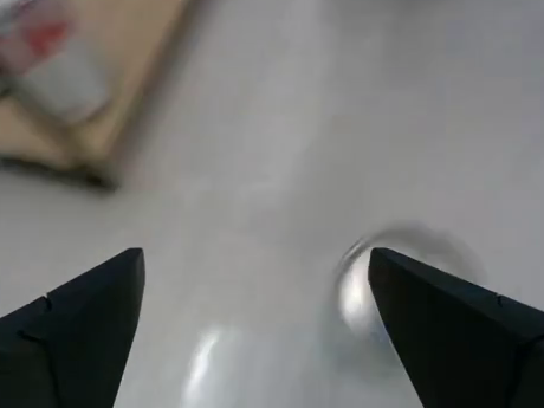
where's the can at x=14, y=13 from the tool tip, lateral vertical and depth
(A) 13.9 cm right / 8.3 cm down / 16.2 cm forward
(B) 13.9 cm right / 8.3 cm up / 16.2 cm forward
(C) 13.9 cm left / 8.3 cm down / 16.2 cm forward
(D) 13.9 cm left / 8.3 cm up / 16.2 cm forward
(D)
